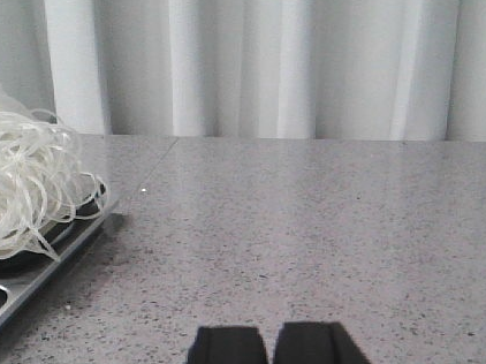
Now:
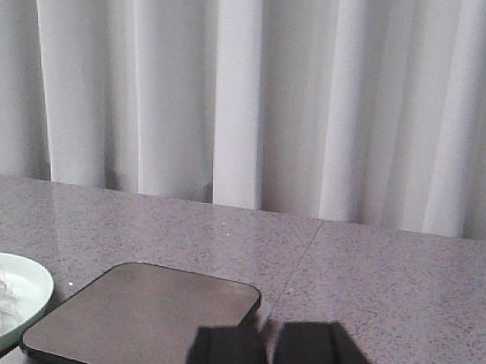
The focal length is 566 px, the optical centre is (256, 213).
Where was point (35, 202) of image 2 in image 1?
out of view
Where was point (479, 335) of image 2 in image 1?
[330, 203]
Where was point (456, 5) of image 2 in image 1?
out of view
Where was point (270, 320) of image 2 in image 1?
[121, 215]
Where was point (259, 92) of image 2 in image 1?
[92, 2]
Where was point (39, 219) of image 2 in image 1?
out of view
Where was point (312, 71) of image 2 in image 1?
out of view
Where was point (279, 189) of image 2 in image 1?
[129, 111]
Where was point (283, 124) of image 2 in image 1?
[125, 40]
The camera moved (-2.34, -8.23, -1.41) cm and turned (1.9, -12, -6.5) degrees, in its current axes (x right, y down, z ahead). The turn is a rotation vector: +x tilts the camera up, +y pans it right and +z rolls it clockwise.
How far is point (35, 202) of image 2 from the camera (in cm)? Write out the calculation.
Match in image 1: out of view, so can't triangulate
Depth by eye ≈ 74.4 cm
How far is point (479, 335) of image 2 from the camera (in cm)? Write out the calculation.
Match in image 1: (330, 203)
Lens distortion: small
Corrected for the turn = (330, 203) rotated by (-1.9, 12, 6.5) degrees = (455, 238)
Parallax in y = 238 − 335 = -97 px
Pixels from centre = 238 − 213 = 25 px
Depth = (focal length × move down − pixels from centre × move ahead) / parallax = (566 × (-8.23) − 25 × (-1.41)) / (-97) = (-4658.18 − (-35.25)) / (-97) = -4622.93 / (-97) = 47.7 cm
